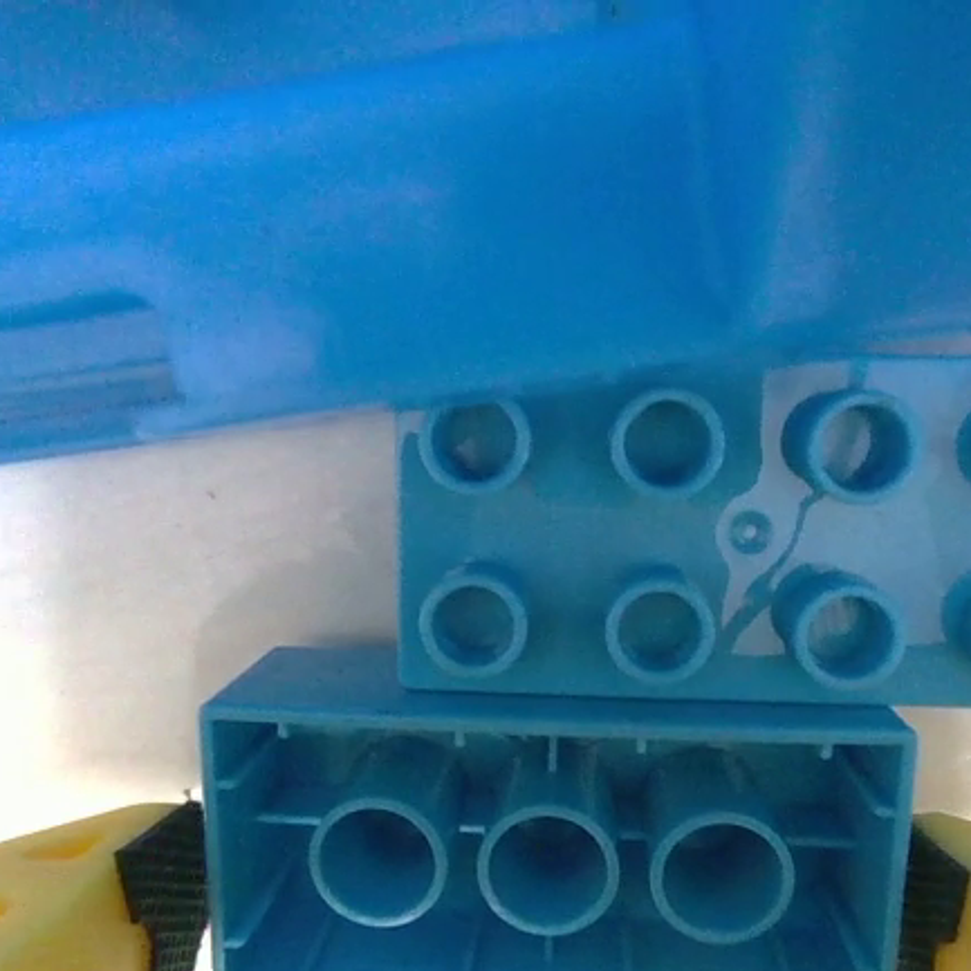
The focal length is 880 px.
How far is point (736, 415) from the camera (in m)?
0.08
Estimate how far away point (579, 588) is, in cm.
7.9
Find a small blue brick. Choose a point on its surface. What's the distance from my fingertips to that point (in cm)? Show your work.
Where the fingertips would meet: pixel (544, 853), depth ≈ 9.4 cm
Small blue brick: pixel (667, 868), depth ≈ 8.2 cm
Forward = object depth − fingertip depth = 8.2 − 9.4 = -1.2 cm
Right of the fingertips ≈ 1.1 cm
Down from the fingertips ≈ -0.3 cm
Total distance = √(forward² + right² + down²) = √((-1.2)² + 1.1² + (-0.3)²) = 1.7 cm
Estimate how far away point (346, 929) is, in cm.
8.8
